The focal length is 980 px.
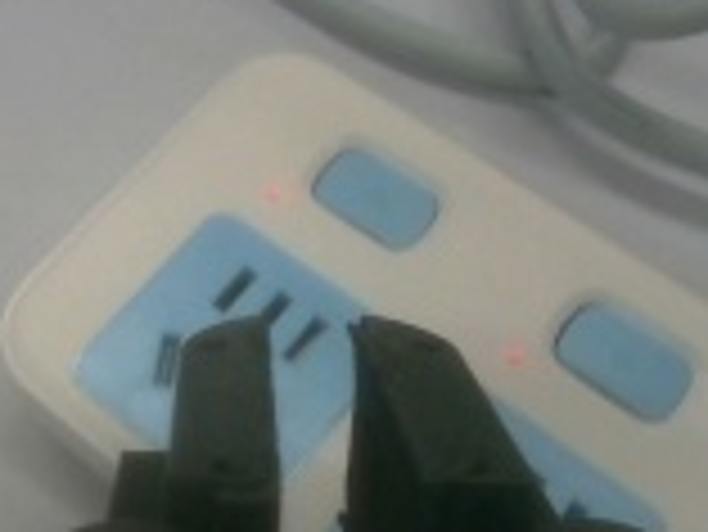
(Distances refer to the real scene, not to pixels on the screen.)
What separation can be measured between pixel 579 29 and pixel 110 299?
112 mm

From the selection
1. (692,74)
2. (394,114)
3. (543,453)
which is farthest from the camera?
(692,74)

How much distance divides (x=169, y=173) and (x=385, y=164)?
3.3 centimetres

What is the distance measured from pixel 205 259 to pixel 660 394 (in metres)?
0.07

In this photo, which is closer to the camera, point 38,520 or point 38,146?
point 38,520

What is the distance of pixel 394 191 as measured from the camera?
14.9cm

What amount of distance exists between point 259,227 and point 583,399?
5.1 cm

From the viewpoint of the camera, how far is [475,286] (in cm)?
14.4

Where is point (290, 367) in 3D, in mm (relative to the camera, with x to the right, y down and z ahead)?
(-9, 14, 135)

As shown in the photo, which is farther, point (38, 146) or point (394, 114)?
point (38, 146)

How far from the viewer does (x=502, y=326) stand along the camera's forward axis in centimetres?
14.1

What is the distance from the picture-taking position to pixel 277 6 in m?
0.20

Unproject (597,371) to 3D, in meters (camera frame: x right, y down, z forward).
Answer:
(0.033, 0.015, 0.139)

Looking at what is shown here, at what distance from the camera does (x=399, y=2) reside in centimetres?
20.4

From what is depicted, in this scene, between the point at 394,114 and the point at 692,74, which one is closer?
the point at 394,114

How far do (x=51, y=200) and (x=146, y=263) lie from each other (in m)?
0.05

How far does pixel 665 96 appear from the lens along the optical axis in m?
0.20

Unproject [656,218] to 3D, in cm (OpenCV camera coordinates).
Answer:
(5.4, -0.8, 18.7)

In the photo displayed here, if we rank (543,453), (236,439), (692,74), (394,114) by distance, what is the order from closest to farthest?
(236,439) → (543,453) → (394,114) → (692,74)

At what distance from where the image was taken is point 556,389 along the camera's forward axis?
0.14 metres

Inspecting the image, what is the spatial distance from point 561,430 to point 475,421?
0.183ft

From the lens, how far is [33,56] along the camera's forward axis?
19.2 centimetres

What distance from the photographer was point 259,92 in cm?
15.7
